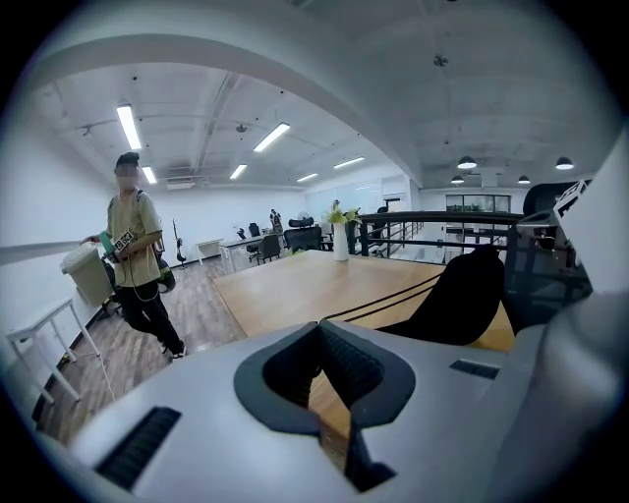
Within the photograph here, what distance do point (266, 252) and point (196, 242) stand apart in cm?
370.5

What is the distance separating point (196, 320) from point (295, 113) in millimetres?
4383

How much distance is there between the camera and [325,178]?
579.1cm

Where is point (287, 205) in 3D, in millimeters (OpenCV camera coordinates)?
(-1209, -1895, 6183)

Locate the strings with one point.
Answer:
(389,297)

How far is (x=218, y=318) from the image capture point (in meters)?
1.587

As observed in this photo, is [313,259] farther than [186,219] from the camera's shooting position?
No

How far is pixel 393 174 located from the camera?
15.321ft

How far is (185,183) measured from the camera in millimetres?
3590

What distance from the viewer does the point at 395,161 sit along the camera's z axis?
2764 mm

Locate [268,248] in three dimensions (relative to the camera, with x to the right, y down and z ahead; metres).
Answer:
(-0.834, -0.029, 2.576)

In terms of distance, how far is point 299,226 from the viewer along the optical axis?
6.700ft

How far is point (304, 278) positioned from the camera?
27.52 inches

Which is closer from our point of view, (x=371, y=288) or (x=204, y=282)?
(x=371, y=288)

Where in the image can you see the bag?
[463,296]

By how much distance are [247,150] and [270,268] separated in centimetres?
482.8

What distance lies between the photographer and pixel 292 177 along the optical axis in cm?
607.7

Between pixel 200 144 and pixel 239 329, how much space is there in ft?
14.878

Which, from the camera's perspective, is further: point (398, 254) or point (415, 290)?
point (398, 254)
